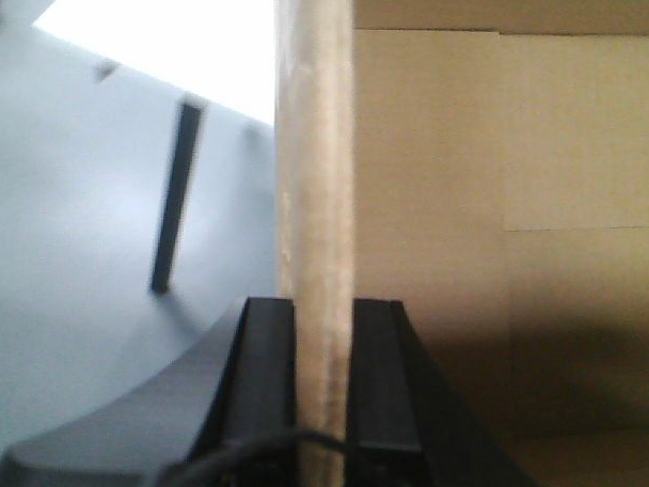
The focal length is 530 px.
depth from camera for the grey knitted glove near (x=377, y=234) I don't see a grey knitted glove.
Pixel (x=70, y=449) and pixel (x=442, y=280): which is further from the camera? pixel (x=442, y=280)
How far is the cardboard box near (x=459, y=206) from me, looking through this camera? about 0.322 m
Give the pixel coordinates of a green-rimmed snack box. I don't see a green-rimmed snack box.
